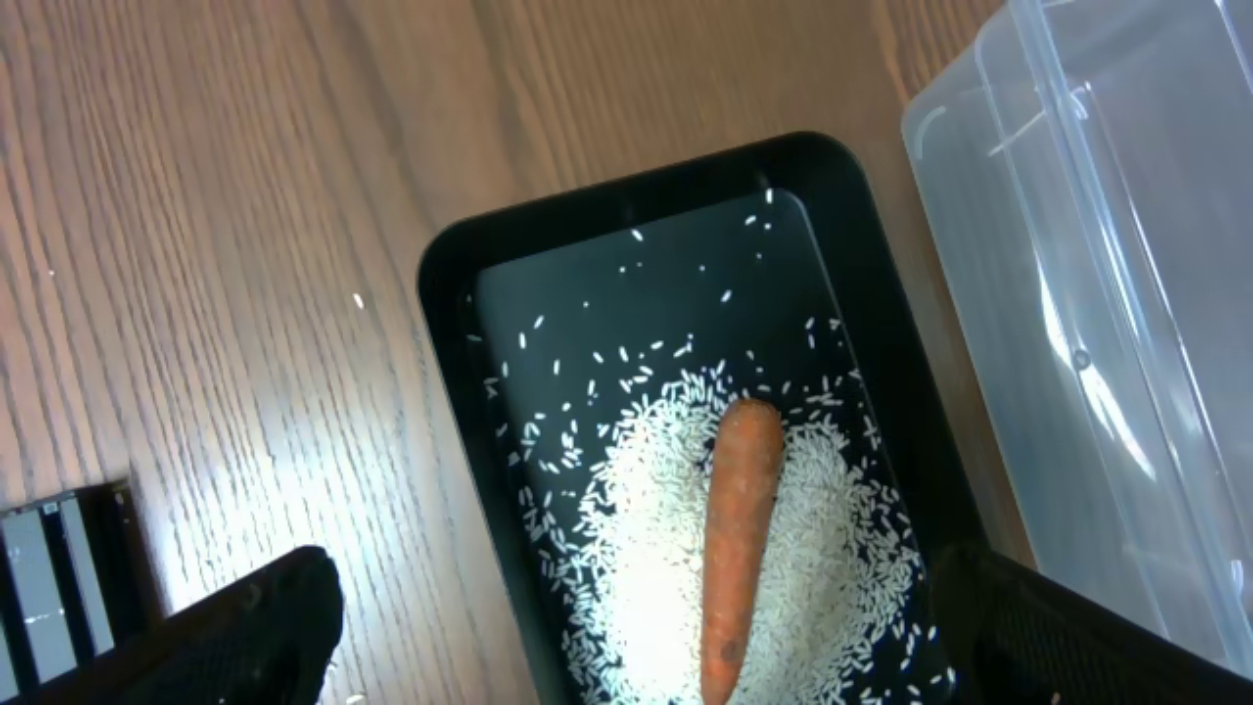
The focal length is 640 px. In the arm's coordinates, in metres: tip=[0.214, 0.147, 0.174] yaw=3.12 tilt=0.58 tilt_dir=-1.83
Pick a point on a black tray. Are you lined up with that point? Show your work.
Black tray: at (545, 257)
Going straight down, the gripper lands at: (562, 477)
Gap right in the picture ≈ -0.009 m
Gap up in the picture ≈ 0.096 m
Picture right, in the arm's axes = (cos(yaw), sin(yaw)) = (cos(3.12), sin(3.12)) = (-1.000, 0.022)
Picture up, in the arm's axes = (-sin(yaw), cos(yaw)) = (-0.022, -1.000)
Move = gap right · picture right + gap up · picture up = -0.009 · (-1.000, 0.022) + 0.096 · (-0.022, -1.000) = (0.007, -0.096) m
Goal = tip + move = (0.214, 0.147) + (0.007, -0.096) = (0.221, 0.051) m
Distance to move = √(0.007² + (-0.096)²) = 0.096 m
Lined up (within 0.02 m)? 0.096 ≥ 0.02, so no
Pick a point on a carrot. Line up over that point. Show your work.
Carrot: at (750, 431)
Going straight down, the gripper lands at: (562, 477)
Gap right in the picture ≈ 0.075 m
Gap up in the picture ≈ 0.021 m
Picture right, in the arm's axes = (cos(yaw), sin(yaw)) = (cos(3.12), sin(3.12)) = (-1.000, 0.022)
Picture up, in the arm's axes = (-sin(yaw), cos(yaw)) = (-0.022, -1.000)
Move = gap right · picture right + gap up · picture up = 0.075 · (-1.000, 0.022) + 0.021 · (-0.022, -1.000) = (-0.075, -0.019) m
Goal = tip + move = (0.214, 0.147) + (-0.075, -0.019) = (0.139, 0.128) m
Distance to move = √((-0.075)² + (-0.019)²) = 0.077 m
Already lined up (within 0.02 m)? 0.077 ≥ 0.02, so no
